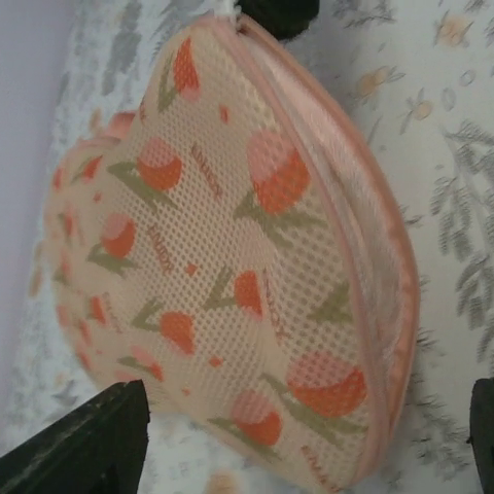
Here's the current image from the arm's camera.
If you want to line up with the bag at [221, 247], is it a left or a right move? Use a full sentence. Relative to the gripper, the bag at [221, 247] is on the left.
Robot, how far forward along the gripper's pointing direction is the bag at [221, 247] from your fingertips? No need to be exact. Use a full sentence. Counting only the direction the gripper points, the bag at [221, 247] is ahead of the jaw tips by 3 inches.
